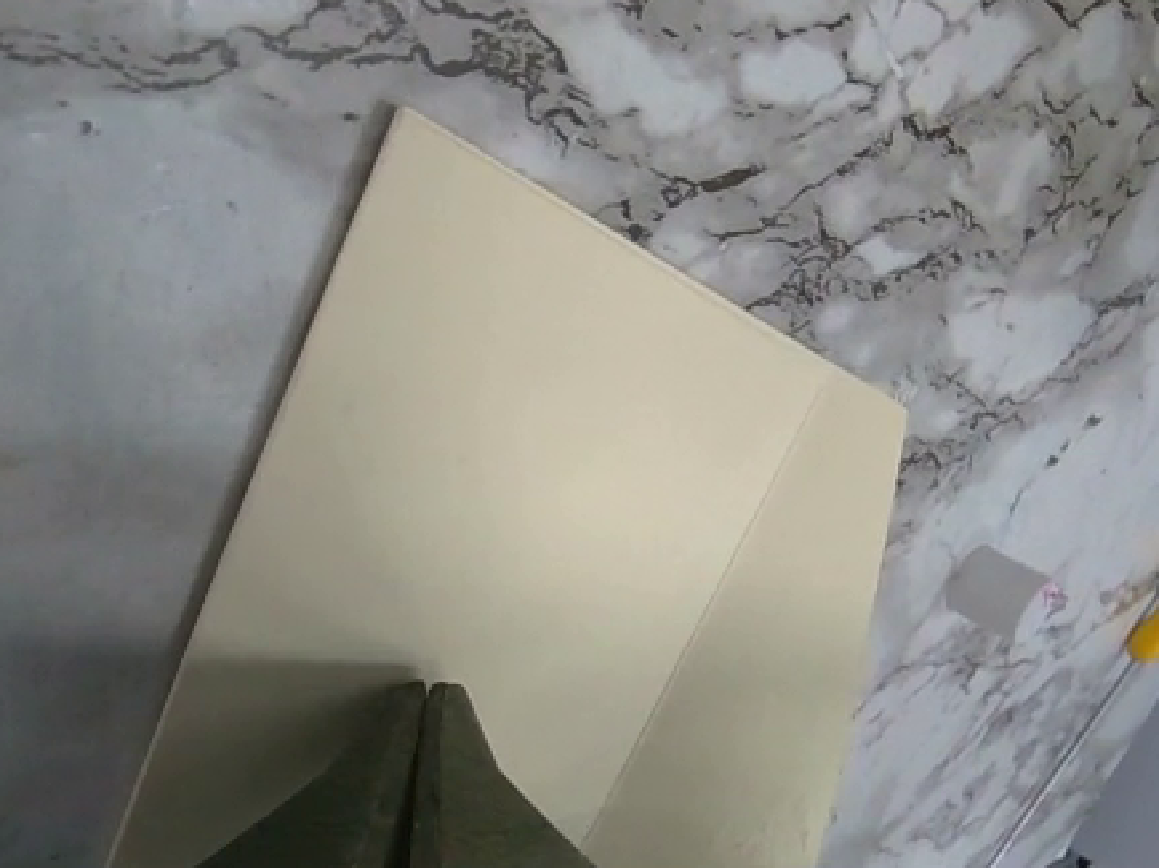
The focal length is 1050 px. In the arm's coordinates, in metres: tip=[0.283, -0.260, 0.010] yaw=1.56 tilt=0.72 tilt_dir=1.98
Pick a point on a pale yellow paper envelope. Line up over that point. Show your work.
Pale yellow paper envelope: at (552, 483)
Where the gripper would land: (402, 689)
Gap right in the image ≈ 0.025 m
Gap up in the image ≈ 0.027 m
Image right, in the arm's axes = (cos(yaw), sin(yaw)) = (cos(1.56), sin(1.56)) = (0.011, 1.000)
Image up, in the arm's axes = (-sin(yaw), cos(yaw)) = (-1.000, 0.011)
Move = gap right × image right + gap up × image up = 0.025 × (0.011, 1.000) + 0.027 × (-1.000, 0.011) = (-0.027, 0.025) m
Target = tip + move = (0.283, -0.260) + (-0.027, 0.025) = (0.256, -0.235) m
Distance to move = √((-0.027)² + 0.025²) = 0.037 m
Already lined up (within 0.02 m)? 0.037 ≥ 0.02, so no
